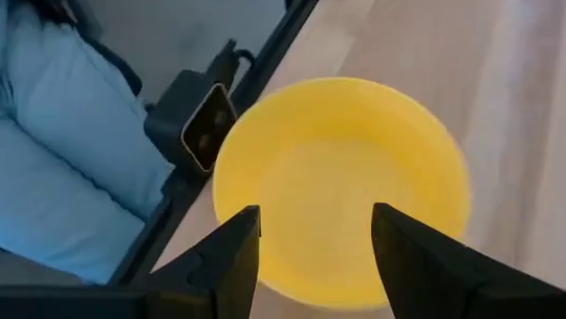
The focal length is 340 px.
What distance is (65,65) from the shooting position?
1.606 feet

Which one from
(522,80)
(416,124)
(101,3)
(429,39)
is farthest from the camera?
(101,3)

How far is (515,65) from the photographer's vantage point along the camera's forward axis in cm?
24.0

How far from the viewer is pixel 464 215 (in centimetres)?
14.7

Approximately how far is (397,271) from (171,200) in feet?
0.519

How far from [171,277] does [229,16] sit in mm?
1445

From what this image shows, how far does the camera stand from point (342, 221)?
0.190m

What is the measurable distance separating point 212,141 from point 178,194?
4.2cm

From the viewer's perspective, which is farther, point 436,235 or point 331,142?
point 331,142

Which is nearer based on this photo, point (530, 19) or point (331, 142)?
point (331, 142)

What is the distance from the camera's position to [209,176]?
214 millimetres

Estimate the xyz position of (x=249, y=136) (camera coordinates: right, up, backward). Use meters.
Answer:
(-0.018, 0.012, -0.182)

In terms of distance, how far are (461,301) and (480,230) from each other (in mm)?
148

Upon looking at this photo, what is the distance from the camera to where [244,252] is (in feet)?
0.260

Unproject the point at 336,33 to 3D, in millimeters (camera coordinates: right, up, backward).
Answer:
(43, 100, -268)

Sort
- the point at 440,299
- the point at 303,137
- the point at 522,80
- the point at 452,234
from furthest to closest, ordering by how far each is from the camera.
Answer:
the point at 522,80, the point at 303,137, the point at 452,234, the point at 440,299

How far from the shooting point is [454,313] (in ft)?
0.208

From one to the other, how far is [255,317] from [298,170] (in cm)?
8.4

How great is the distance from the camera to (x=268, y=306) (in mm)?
176

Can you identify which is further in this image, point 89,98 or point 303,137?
point 89,98

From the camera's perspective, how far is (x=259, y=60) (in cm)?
25.9

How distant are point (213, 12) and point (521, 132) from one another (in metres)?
1.385

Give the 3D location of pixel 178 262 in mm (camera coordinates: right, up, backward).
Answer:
(-21, -20, -67)
